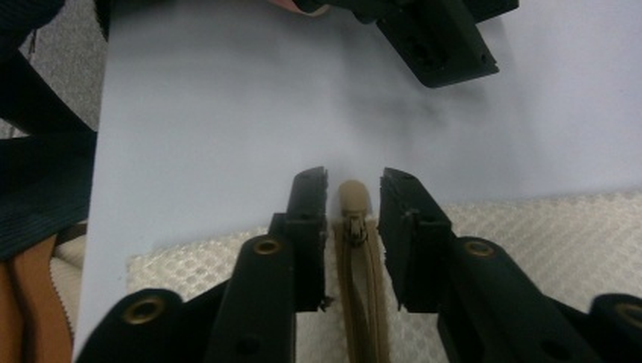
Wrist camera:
Relative to the camera, the spot at (267, 245) sits at a depth of 7.3 cm.
Relative to the camera, the spot at (564, 111) sits at a depth of 13.7 cm.
Between the spot at (403, 109) and the spot at (96, 260), the distance is 13.8 cm.
Measured in 3D, the distance from the spot at (570, 168) to the spot at (379, 91) is 8.2 cm.
The estimated depth of the spot at (570, 168) from the camera is 12.9 cm.
The camera is separated from the spot at (414, 210) by 7.2 cm.
